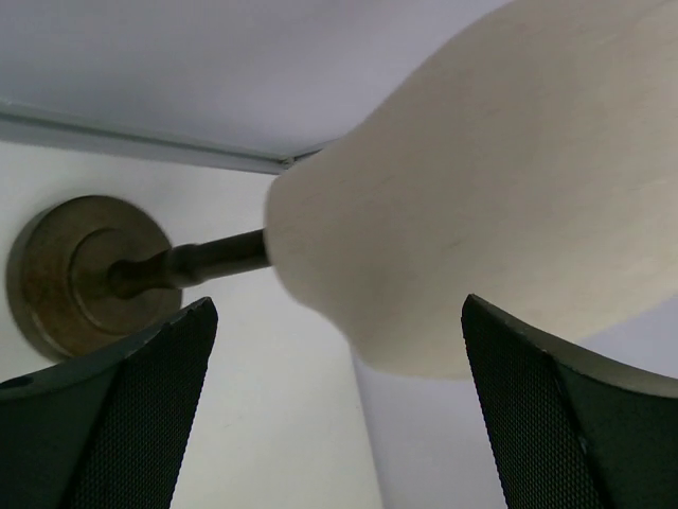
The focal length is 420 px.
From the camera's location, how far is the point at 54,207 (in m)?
0.340

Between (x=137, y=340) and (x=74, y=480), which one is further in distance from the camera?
(x=137, y=340)

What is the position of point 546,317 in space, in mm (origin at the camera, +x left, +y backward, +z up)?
(-97, -196, -28)

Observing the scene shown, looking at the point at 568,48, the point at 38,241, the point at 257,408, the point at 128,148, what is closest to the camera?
the point at 568,48

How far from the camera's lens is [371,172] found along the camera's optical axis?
0.221 m

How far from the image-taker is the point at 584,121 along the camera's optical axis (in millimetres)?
169

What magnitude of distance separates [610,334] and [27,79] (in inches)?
33.04

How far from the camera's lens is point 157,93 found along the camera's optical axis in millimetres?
403

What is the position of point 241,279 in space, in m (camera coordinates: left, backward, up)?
(0.137, -0.560, -0.029)

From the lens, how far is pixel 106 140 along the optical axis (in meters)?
0.414

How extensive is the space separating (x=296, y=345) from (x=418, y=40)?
1.523ft

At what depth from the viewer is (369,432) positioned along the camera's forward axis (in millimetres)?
875

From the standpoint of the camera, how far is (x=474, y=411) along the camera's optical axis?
0.791 metres

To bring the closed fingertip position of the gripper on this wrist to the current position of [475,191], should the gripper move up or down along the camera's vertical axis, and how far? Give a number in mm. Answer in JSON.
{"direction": "up", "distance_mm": 48}

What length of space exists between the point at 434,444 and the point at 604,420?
84.6cm

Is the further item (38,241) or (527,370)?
(38,241)

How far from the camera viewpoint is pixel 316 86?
0.467 meters

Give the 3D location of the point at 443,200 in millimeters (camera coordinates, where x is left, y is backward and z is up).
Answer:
(-48, -198, 27)

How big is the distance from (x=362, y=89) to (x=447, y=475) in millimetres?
745

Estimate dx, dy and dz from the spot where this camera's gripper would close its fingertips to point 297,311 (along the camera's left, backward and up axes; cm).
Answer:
(7.3, -53.7, -7.0)

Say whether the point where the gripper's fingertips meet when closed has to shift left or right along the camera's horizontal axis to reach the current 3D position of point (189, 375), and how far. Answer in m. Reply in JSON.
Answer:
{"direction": "left", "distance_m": 0.045}

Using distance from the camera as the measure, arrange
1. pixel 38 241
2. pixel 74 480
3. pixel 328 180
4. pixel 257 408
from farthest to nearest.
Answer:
pixel 257 408
pixel 38 241
pixel 328 180
pixel 74 480

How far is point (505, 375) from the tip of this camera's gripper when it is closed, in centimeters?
6.1

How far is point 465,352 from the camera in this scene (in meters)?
0.220

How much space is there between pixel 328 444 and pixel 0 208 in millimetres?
585

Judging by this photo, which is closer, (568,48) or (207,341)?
(207,341)

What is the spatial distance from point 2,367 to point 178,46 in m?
0.270
